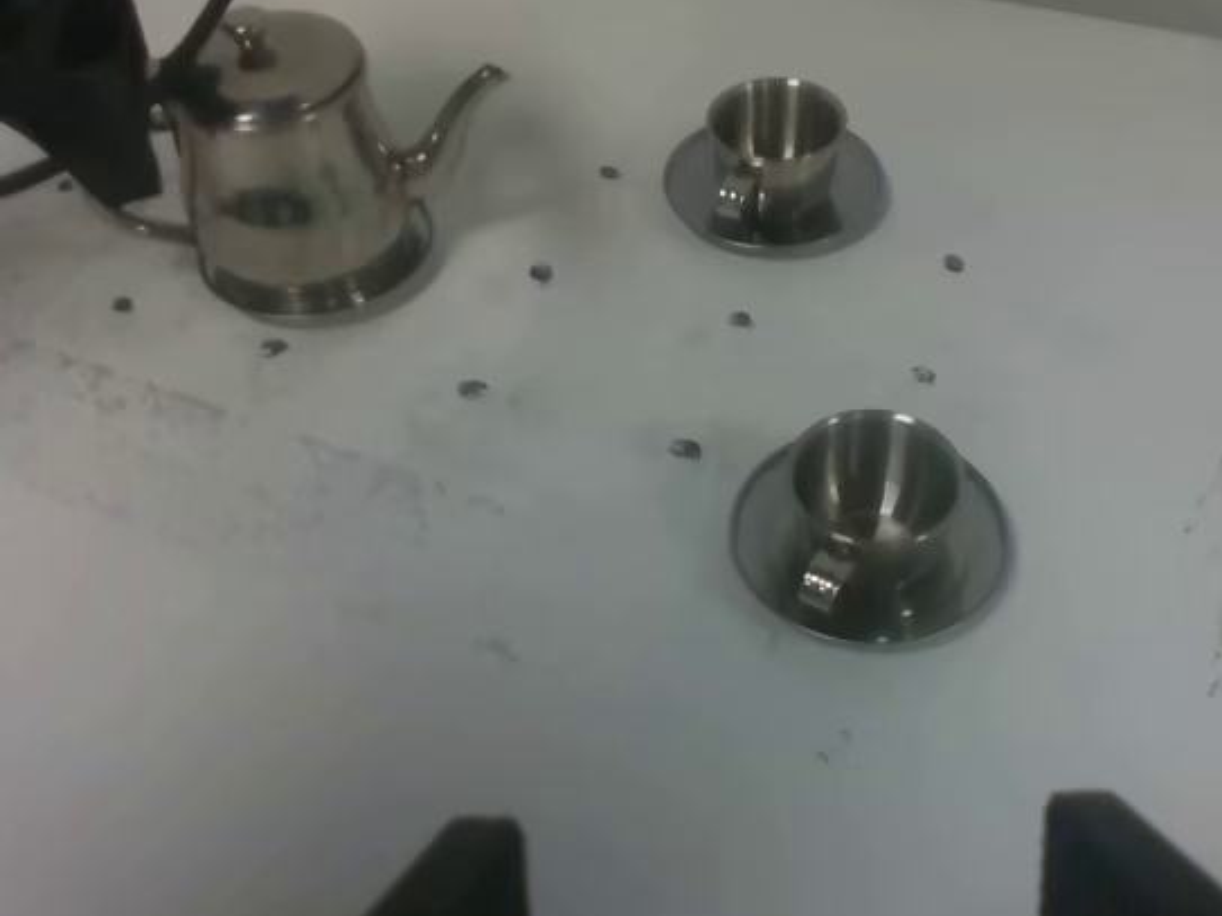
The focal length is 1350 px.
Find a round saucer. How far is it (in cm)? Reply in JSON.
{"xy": [692, 178], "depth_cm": 59.2}
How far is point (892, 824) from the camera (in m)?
0.397
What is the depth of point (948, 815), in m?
0.399
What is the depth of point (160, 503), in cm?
48.4
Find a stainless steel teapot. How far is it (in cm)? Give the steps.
Position in the image: (307, 212)
Opposite edges: (238, 307), (357, 42)
Size in pixels = √((357 - 238)² + (307 - 42)²) = 290 px
True size ≈ 11.8 cm
Depth = focal length × true size / size in pixels = 1350 × 11.8 / 290 = 54.9 cm
